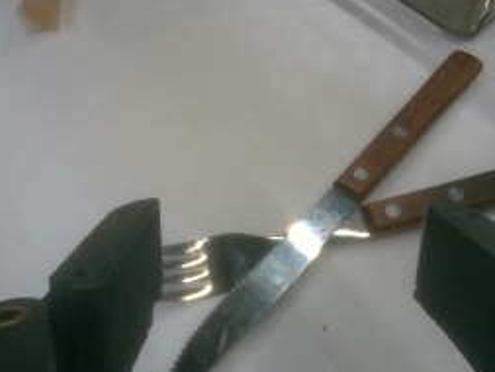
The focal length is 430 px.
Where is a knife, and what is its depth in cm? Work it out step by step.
Location: (253, 296)
Endpoints: (300, 222), (323, 243)
Size in the image = √((323 − 300)² + (243 − 222)²) = 31 px
True size ≈ 1.2 cm
Distance from the camera = focal length × true size ÷ size in the image = 430 × 1.2 ÷ 31 = 16.6 cm
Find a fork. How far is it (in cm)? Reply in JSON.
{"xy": [208, 263], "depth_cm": 17.3}
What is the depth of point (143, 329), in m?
0.088
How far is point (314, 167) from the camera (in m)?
0.190
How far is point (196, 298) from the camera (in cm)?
16.7
